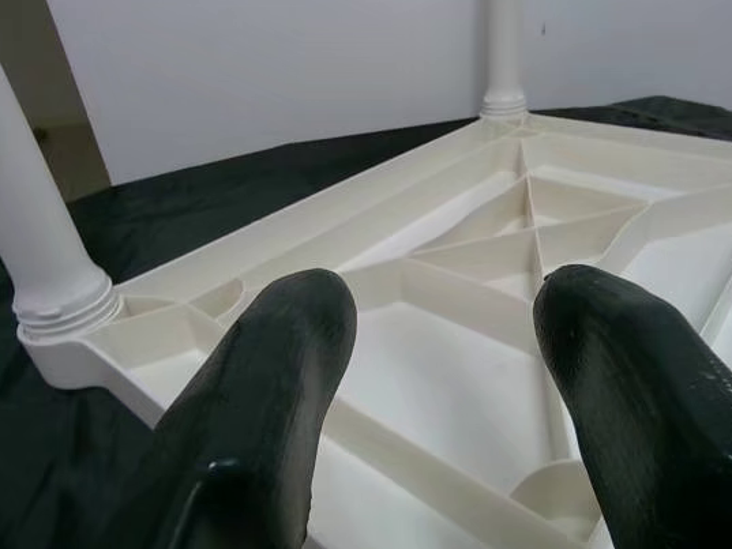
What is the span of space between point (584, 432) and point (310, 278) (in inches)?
2.03

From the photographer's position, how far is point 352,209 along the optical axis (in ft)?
1.290

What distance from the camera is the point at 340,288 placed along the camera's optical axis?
0.324 feet

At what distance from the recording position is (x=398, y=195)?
0.416 m

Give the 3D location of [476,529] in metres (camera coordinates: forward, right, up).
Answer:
(0.169, 0.034, -0.078)

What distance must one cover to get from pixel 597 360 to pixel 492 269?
9.52 inches

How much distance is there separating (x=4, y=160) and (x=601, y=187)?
0.407m

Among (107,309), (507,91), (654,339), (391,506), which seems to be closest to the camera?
(654,339)

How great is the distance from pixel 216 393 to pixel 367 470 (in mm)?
148

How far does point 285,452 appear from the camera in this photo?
6.3 cm

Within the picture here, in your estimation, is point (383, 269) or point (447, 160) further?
point (447, 160)

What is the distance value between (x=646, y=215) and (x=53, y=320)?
0.327m

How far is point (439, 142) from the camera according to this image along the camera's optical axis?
47.8cm

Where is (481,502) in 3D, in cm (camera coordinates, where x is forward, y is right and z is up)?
(16.3, 3.4, -6.7)

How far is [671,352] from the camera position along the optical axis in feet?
0.214

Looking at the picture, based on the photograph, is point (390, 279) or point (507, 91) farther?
point (507, 91)

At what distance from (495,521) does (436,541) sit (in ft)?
0.076

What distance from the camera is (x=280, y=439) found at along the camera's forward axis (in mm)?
62

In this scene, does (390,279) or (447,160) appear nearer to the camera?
(390,279)

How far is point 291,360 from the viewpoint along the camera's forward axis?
70 mm

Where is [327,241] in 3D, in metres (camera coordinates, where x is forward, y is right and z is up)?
(0.372, -0.025, 0.022)

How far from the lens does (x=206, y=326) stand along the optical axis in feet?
0.919

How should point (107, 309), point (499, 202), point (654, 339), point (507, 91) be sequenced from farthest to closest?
point (507, 91) > point (499, 202) > point (107, 309) > point (654, 339)
